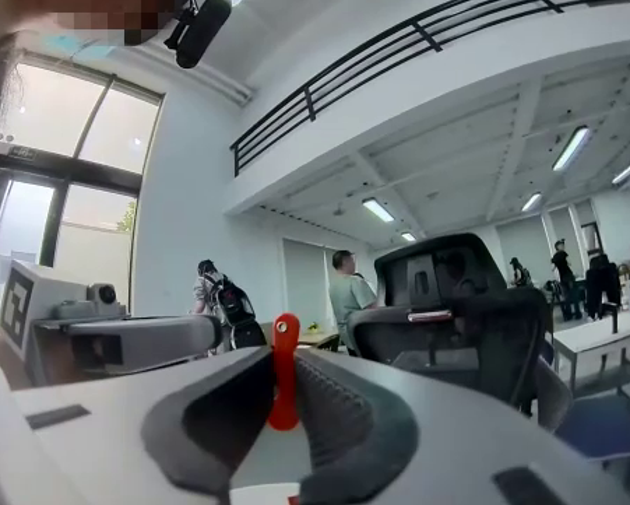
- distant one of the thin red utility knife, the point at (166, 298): the point at (166, 298)
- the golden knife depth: golden knife not found
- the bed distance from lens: not in this picture
